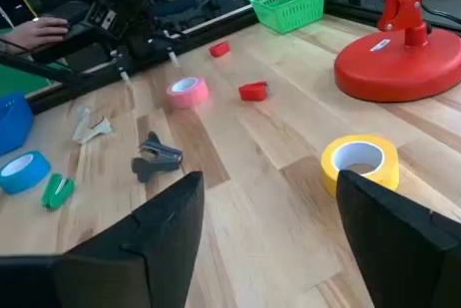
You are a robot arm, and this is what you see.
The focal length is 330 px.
> If the gripper and the blue tape roll at (23, 172) were listed in the camera's left-to-right order, would the blue tape roll at (23, 172) come last?
No
> Would taping a card over the right half of the image leave the yellow tape roll at (355, 148) mostly uncovered?
No
> Which way, left or right, should you tell someone standing behind the camera and facing the same way to turn so the blue tape roll at (23, 172) is straight ahead?
Left
> To put the yellow tape roll at (355, 148) at the image centre by turning the camera, should the camera turn left or right?
Right
> Is it false that the blue tape roll at (23, 172) is closer to the camera than the yellow tape roll at (355, 148)?
Yes
